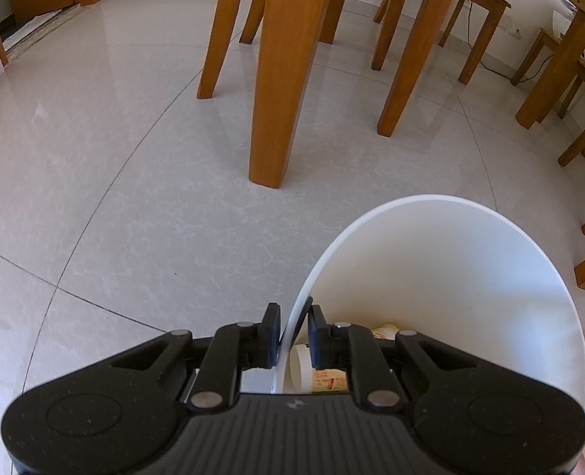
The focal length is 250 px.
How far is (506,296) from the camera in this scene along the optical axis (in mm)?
146

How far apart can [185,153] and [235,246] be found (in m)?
0.222

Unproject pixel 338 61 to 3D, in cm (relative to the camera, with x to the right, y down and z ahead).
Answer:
(14.6, -57.2, 68.8)

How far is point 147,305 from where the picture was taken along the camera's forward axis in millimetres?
309

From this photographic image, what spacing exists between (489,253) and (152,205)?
44.8 cm

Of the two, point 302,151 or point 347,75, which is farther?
point 347,75

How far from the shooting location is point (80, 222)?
0.352 metres

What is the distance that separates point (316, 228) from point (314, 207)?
38 mm

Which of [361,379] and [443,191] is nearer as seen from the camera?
[361,379]

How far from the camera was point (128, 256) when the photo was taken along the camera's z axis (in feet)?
1.105

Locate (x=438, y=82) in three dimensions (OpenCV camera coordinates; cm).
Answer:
(55.8, -59.6, 74.2)

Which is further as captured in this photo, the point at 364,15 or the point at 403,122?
the point at 364,15

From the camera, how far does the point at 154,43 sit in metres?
0.720

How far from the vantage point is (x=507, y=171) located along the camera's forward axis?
21.09 inches

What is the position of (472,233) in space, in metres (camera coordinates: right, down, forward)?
(0.130, -0.003, 0.154)

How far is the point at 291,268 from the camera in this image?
35.5 cm

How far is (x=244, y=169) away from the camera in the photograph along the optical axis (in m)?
0.430

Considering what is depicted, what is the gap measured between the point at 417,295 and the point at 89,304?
0.429 metres

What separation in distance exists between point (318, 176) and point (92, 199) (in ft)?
1.409

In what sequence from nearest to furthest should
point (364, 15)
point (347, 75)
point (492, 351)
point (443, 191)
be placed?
1. point (492, 351)
2. point (443, 191)
3. point (347, 75)
4. point (364, 15)

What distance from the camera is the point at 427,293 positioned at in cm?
19.0

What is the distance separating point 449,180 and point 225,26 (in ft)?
1.944

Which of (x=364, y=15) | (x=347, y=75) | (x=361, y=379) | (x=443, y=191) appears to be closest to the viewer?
(x=361, y=379)
